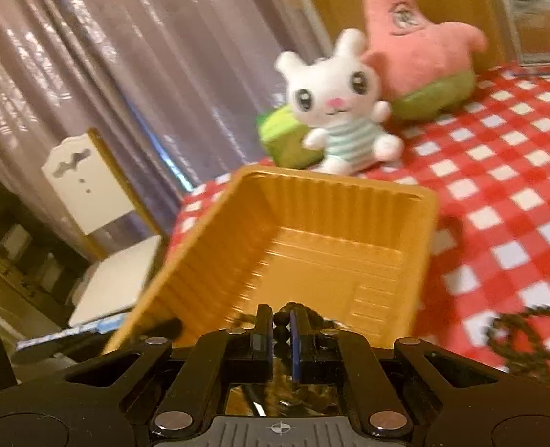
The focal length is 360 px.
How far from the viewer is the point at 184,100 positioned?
1424mm

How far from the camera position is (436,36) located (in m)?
0.423

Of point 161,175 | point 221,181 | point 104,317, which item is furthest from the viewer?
point 161,175

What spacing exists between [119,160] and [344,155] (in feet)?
4.408

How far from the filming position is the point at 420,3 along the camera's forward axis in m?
0.476

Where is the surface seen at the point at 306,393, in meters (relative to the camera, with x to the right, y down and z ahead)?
(0.021, 0.119, 0.235)

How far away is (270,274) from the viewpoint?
1.228 ft

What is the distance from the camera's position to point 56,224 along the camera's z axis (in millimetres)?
1801

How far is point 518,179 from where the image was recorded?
1.093ft

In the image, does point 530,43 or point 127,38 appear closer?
point 530,43

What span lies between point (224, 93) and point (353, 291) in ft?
4.145

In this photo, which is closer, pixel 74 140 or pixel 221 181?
pixel 221 181

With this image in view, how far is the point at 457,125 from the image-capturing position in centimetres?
45.9

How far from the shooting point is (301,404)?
0.753ft

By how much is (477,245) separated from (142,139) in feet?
4.740

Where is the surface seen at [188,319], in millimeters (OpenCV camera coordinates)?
(-80, 89, 325)

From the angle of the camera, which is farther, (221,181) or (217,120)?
(217,120)

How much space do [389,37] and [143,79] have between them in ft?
3.961

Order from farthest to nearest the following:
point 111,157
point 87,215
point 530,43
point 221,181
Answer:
point 87,215 → point 111,157 → point 221,181 → point 530,43

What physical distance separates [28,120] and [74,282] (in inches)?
38.73

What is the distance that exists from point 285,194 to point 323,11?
0.331 metres

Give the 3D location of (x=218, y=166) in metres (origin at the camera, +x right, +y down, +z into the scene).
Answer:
(-0.253, -0.254, 1.608)

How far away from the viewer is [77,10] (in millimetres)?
1143
